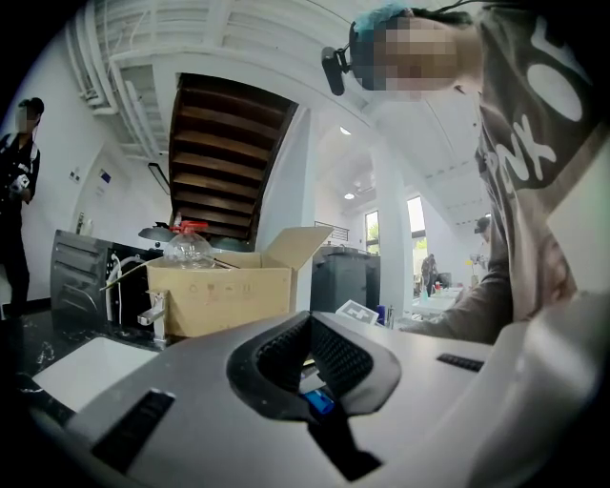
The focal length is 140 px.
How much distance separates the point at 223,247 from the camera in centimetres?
136.0

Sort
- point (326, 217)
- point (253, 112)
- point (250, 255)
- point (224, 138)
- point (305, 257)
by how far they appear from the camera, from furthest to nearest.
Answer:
point (326, 217), point (224, 138), point (253, 112), point (250, 255), point (305, 257)

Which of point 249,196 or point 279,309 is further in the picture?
point 249,196

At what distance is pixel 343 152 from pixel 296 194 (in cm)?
312.8

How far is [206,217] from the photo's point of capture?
191.8 cm

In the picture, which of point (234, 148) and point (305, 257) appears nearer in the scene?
point (305, 257)

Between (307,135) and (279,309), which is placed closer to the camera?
(279,309)

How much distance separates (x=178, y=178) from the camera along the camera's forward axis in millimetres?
1418

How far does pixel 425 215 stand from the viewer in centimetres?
509.3

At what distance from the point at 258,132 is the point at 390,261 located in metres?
1.909

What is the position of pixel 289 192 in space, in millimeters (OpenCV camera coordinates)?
(-150, -448, 1208)

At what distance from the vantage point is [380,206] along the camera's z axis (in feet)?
4.475

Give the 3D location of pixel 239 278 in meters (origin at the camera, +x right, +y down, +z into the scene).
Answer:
(-0.231, 0.123, 0.465)

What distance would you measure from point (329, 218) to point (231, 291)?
241.17 inches

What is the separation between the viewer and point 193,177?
4.960ft

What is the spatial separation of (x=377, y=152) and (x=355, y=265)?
1.358 meters

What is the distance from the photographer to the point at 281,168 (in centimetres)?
155.5

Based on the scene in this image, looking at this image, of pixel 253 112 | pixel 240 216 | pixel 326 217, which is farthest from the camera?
pixel 326 217

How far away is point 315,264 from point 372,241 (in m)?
5.191

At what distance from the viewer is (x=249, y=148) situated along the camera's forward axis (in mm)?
1469

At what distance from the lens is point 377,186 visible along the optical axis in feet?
4.633

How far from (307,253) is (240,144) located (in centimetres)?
165.6

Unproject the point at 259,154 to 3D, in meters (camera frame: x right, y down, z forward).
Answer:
(-0.562, -1.067, 1.529)
